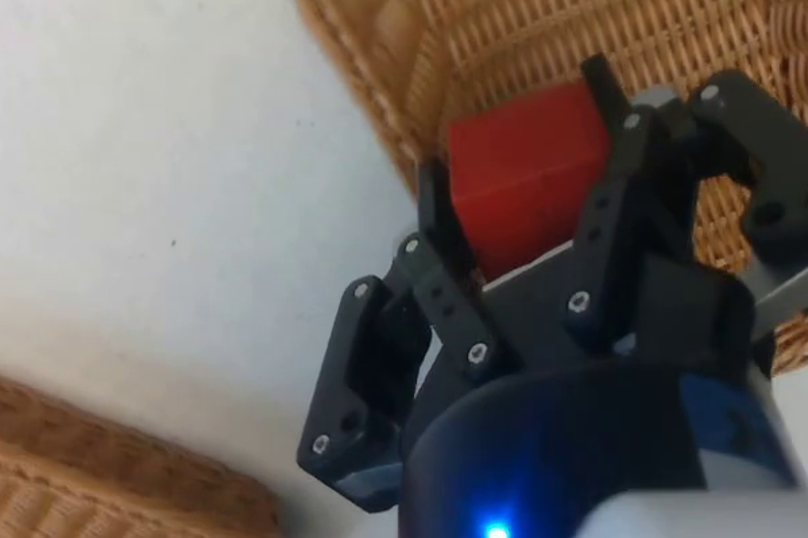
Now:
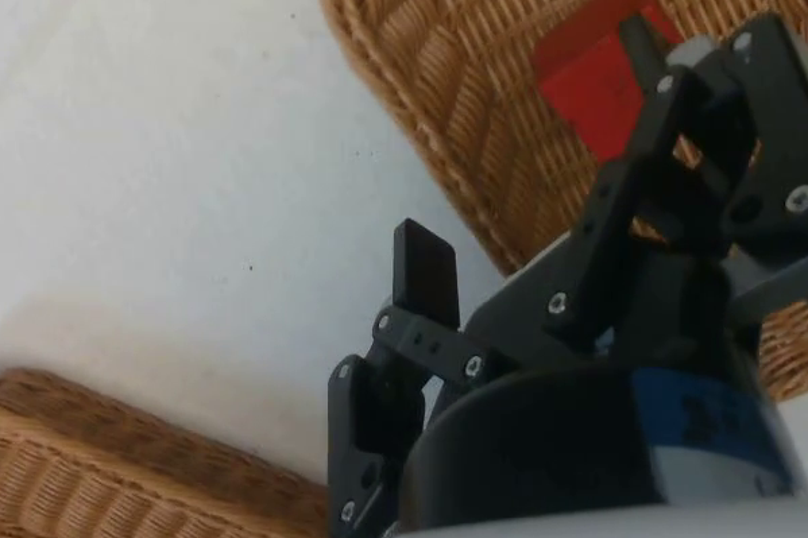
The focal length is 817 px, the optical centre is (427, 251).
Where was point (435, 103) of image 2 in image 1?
[392, 72]
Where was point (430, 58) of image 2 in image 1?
[389, 22]
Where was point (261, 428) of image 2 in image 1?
[181, 414]
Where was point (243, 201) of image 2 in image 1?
[170, 170]
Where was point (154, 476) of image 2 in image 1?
[62, 468]
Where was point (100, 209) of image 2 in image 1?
[5, 173]
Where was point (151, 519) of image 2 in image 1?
[58, 510]
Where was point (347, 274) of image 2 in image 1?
[283, 253]
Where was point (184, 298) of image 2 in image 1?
[99, 274]
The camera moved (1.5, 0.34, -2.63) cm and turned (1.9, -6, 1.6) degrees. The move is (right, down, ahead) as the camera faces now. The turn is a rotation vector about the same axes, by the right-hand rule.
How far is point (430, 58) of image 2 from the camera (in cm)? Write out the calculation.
Same point in image 1: (389, 22)
Lens distortion: small
Without the rotation = (389, 22) rotated by (-1.9, 6, -1.6) degrees = (469, 51)
Shift in x = 469 - 430 = 39 px
Pixels from centre = 469 - 427 = 42 px
Depth = (focal length * move right - pixels from centre * move ahead) / shift = (817 * 1.5 - 42 * (-2.63)) / 39 = (1225.5 - (-110.46)) / 39 = 1335.96 / 39 = 34.3 cm
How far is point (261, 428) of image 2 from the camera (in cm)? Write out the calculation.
Same point in image 1: (181, 414)
Lens distortion: small
Without the rotation = (181, 414) rotated by (-1.9, 6, -1.6) degrees = (275, 443)
Shift in y = 443 - 428 = 15 px
Pixels from centre = 443 - 251 = 192 px
Depth = (focal length * move down - pixels from centre * move ahead) / shift = (817 * 0.34 - 192 * (-2.63)) / 15 = (277.78 - (-504.96)) / 15 = 782.74 / 15 = 52.2 cm
